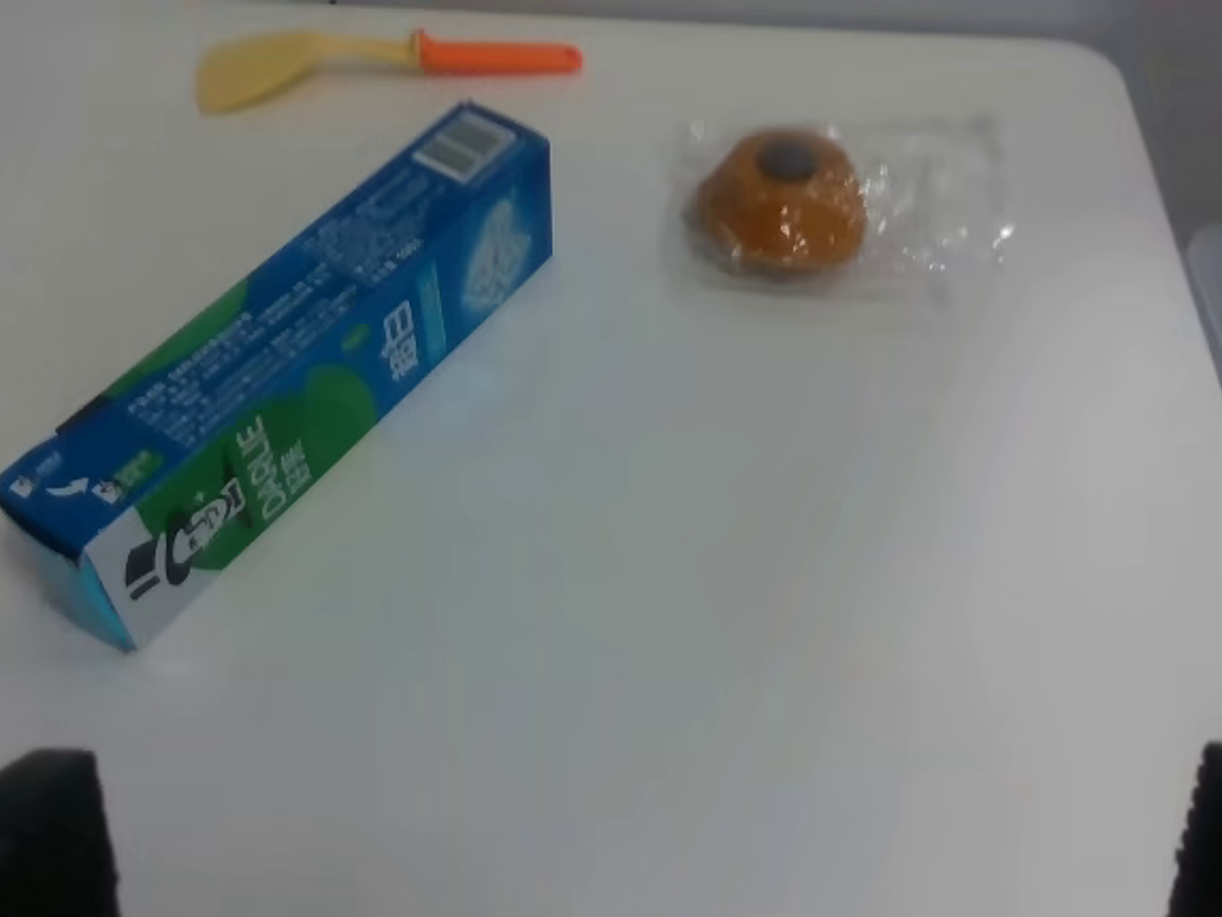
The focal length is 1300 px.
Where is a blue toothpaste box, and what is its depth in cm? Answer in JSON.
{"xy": [291, 363], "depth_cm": 43.0}
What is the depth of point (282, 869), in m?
0.386
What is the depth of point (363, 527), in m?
0.463
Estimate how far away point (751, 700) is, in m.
0.428
